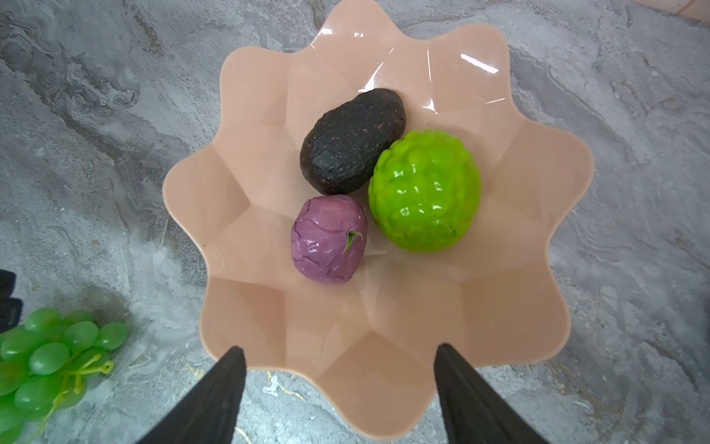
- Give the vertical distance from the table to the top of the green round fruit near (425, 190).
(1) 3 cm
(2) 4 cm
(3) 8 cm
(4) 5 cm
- 3
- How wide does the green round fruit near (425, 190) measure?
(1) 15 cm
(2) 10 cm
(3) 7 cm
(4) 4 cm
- 3
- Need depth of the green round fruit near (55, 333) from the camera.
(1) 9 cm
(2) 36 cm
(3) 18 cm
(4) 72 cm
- 3
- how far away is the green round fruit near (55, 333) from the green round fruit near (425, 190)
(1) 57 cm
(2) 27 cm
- 2
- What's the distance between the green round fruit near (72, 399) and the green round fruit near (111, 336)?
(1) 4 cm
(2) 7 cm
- 1
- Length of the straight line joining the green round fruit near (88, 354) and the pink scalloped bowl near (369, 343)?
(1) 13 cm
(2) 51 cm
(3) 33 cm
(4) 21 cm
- 4
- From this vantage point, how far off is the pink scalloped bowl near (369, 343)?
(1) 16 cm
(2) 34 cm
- 1
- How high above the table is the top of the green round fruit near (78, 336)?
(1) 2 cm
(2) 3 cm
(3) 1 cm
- 2
